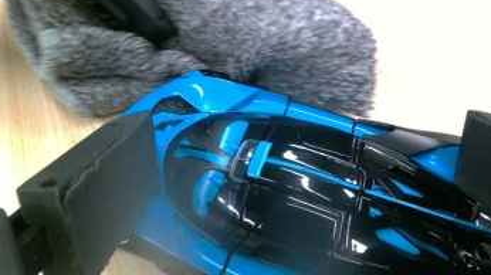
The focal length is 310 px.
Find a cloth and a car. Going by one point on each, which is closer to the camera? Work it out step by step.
Cloth: pixel (268, 31), depth ≈ 11.0 cm
Car: pixel (305, 190), depth ≈ 8.7 cm
Comparison: 8.7 < 11.0
Closer: car
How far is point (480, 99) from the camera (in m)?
0.142
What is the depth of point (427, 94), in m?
0.143
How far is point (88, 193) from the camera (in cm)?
6.1
